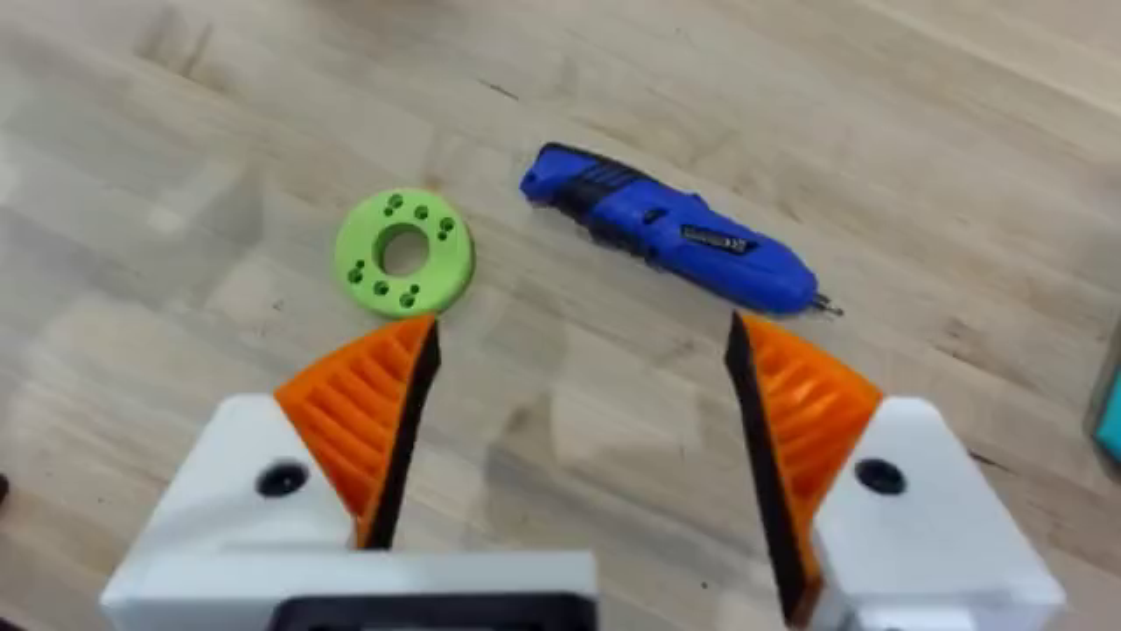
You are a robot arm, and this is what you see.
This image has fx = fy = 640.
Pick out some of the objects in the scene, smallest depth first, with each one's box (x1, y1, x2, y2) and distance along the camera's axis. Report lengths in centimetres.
blue electric screwdriver: [520, 144, 843, 316], 40.1 cm
green plastic ring: [335, 189, 475, 319], 41.3 cm

